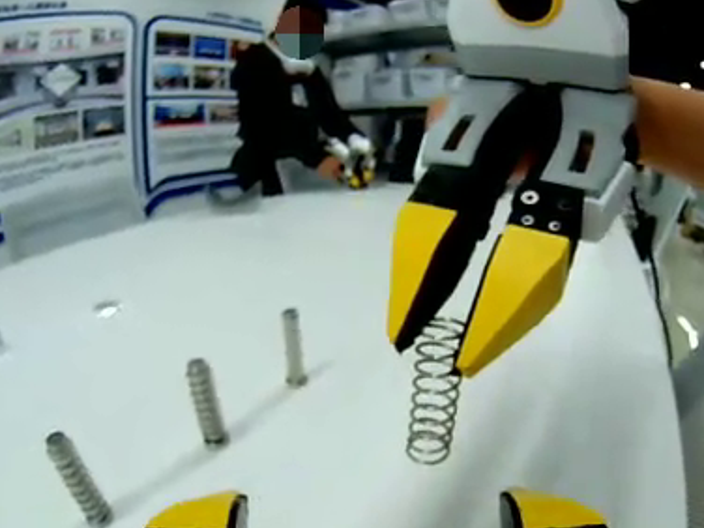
Operator: Length of the straight line joining the surface at (113, 517) and the surface at (158, 236)? Tell me briefly.
Robot: approx 77.8 cm
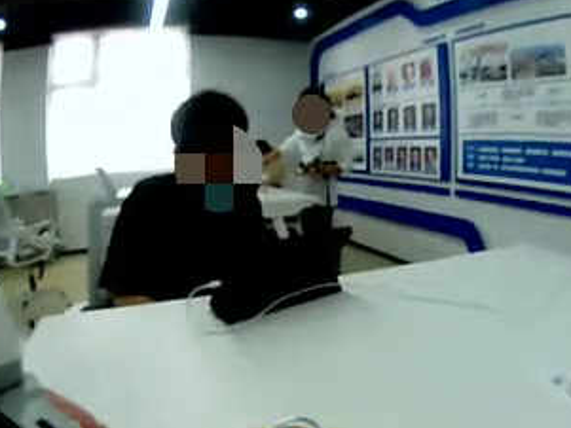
Operator: Length of the straight line joining the surface at (126, 374) and the surface at (139, 156)? Tell me briefly.
Robot: approx 423.5 cm
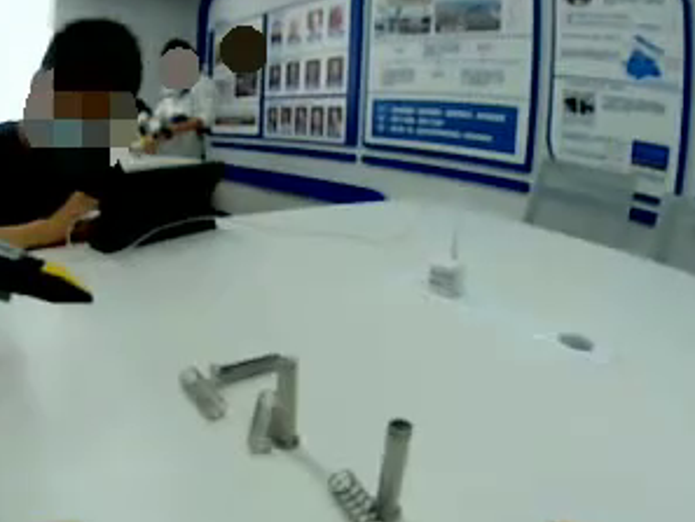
Operator: Length of the straight line joining the surface at (209, 492) and the pin at pixel (396, 462)? Tell me briefly.
Robot: approx 10.2 cm
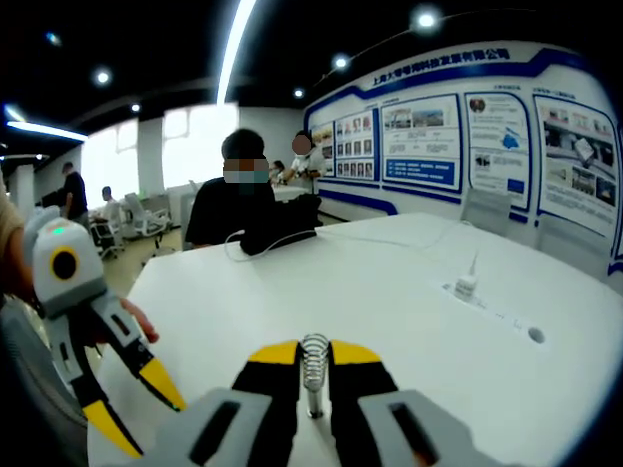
Operator: Length of the straight line joining the person at pixel (241, 200) and the pin at pixel (313, 402)? Tell me briefly.
Robot: approx 85.9 cm
